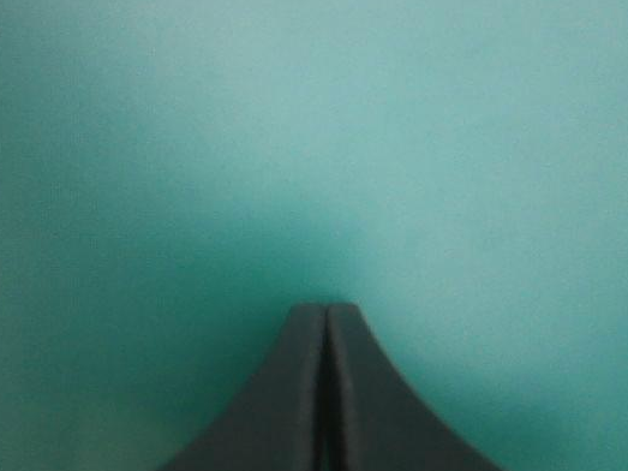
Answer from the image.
Query: Taking 0.055 m as the threshold, is the teal-green cover at (x=425, y=112) beyond it from the camera? Answer yes or no.
Result: Yes
Query: how far away is point (x=265, y=0) from the camera in this shot
Answer in a sentence.
Result: Its depth is about 0.113 m.
Query: Can you estimate how far point (x=42, y=36) is from point (x=263, y=82)? Answer in a sentence.
Result: My estimate is 0.042 m.
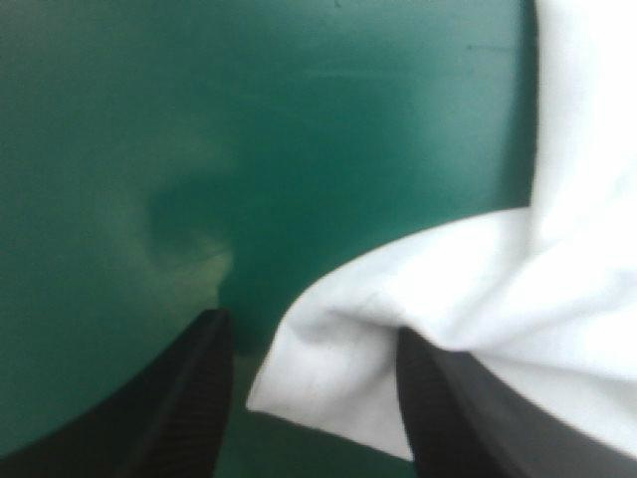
Query: Taking 0.05 m as the threshold, is point (x=617, y=255) beyond it from the camera? Answer yes or no.
Result: Yes
Query: how far away is the T-shirt at (x=348, y=363) from the camera in this shot
Answer in a sentence.
Result: Its depth is about 0.123 m.
Query: Can you estimate how far point (x=507, y=44) is from the T-shirt at (x=348, y=363)? Answer in a sentence.
Result: My estimate is 0.081 m.
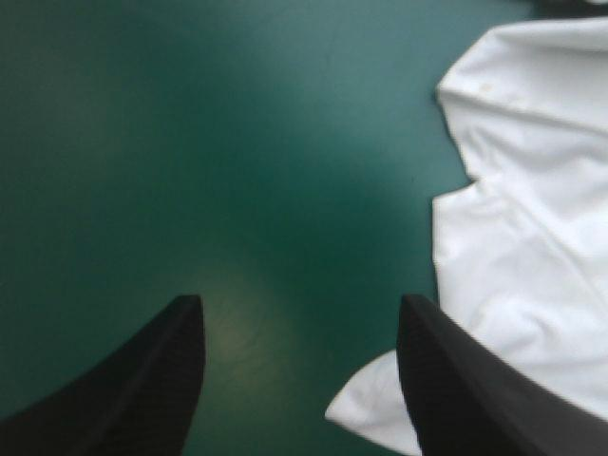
Query: Taking 0.1 m as the threshold, is the T-shirt at (x=522, y=228) beyond it from the camera? Answer yes or no.
Result: Yes
Query: how far away is point (x=64, y=108) from the camera in this shot
Answer in a sentence.
Result: Its depth is about 0.300 m.
Query: Can you estimate how far the T-shirt at (x=522, y=228) is from point (x=64, y=108)? Answer in a sentence.
Result: My estimate is 0.283 m.
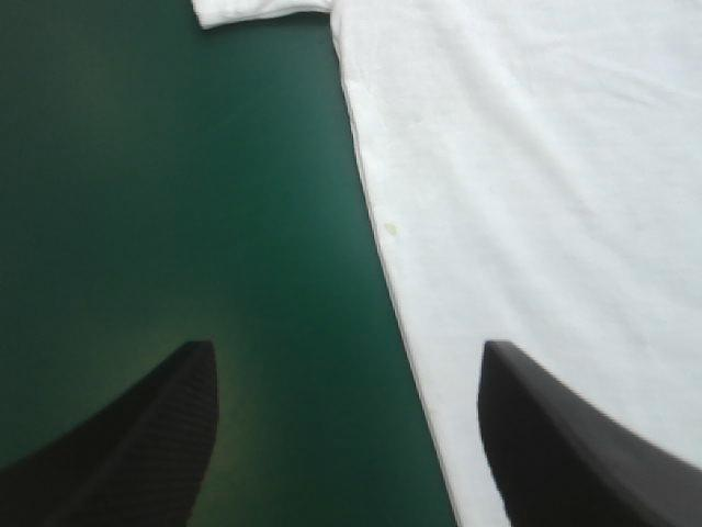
Query: Taking 0.51 m as the threshold, is the T-shirt at (x=548, y=187) beyond it from the camera? Answer yes or no.
Result: No
Query: how far away is point (x=635, y=326) from the camera in this shot
Answer in a sentence.
Result: Its depth is about 0.218 m.
Query: Can you estimate how far point (x=343, y=335) is from the T-shirt at (x=548, y=187)? Answer in a sentence.
Result: My estimate is 0.105 m.
